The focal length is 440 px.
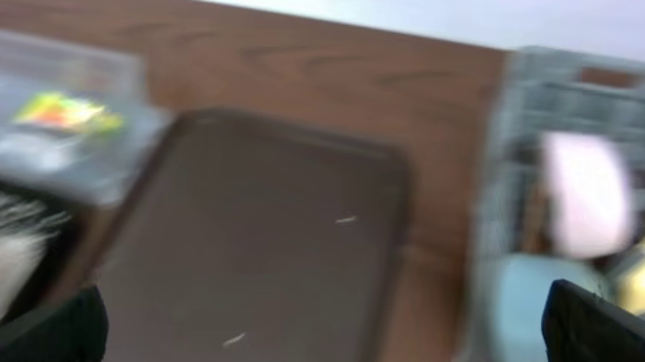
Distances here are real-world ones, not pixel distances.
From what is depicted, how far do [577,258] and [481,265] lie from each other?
0.075 metres

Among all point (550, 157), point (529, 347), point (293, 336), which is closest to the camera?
point (529, 347)

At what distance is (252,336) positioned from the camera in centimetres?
41.0

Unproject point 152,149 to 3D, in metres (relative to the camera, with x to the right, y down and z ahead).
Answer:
(-0.203, -0.038, 0.525)

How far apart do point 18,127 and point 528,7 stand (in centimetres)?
65.6

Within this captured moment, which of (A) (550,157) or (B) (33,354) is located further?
(A) (550,157)

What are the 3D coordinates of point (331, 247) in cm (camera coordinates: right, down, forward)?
(0.9, 6.7, 45.5)

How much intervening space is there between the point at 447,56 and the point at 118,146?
0.442m

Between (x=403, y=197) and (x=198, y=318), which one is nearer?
(x=198, y=318)

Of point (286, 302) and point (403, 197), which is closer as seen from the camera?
point (286, 302)

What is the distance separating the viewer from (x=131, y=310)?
0.427 m

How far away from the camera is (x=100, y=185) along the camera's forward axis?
49.9 centimetres

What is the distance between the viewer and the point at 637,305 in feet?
1.207

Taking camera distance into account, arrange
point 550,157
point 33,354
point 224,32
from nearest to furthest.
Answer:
point 33,354
point 550,157
point 224,32

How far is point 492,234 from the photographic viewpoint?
0.390 meters

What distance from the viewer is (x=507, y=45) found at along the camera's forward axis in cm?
60.2

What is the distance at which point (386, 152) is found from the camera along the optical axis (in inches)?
20.15

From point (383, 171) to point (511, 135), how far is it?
14.7 cm

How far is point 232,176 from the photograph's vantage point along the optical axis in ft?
1.664

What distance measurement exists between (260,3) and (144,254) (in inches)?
16.55

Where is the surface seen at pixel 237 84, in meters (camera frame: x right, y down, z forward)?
(-0.116, -0.132, 0.595)

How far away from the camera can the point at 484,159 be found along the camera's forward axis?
506 mm

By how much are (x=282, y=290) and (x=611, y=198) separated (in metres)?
0.289
